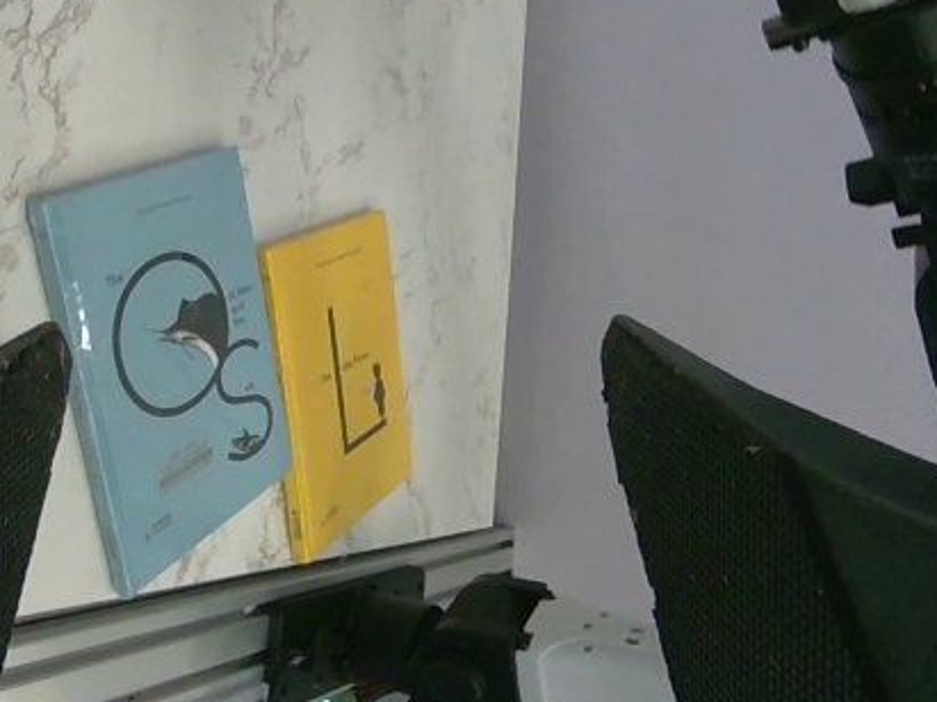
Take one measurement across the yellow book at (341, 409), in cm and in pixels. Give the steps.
Physical span ≈ 21.6 cm
Opposite edges: (323, 229), (354, 524)
Apparent span = √((354 - 323)² + (524 - 229)²) = 297 px
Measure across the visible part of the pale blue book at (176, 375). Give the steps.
Physical span ≈ 21.3 cm
Opposite edges: (131, 175), (212, 530)
Apparent span = √((212 - 131)² + (530 - 175)²) = 364 px
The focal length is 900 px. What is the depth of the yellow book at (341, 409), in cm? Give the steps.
Distance from the camera = focal length · physical span / apparent span = 900 · 21.6 / 297 = 65.5 cm
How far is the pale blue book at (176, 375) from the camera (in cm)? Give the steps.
Distance from the camera = focal length · physical span / apparent span = 900 · 21.3 / 364 = 52.7 cm
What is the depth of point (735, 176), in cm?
85.9
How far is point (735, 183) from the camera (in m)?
0.857
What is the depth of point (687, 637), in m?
0.114
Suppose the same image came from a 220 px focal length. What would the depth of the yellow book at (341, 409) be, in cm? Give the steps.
Distance from the camera = focal length · physical span / apparent span = 220 · 21.6 / 297 = 16.0 cm
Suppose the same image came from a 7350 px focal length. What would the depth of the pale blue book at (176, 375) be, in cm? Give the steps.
Distance from the camera = focal length · physical span / apparent span = 7350 · 21.3 / 364 = 430.1 cm
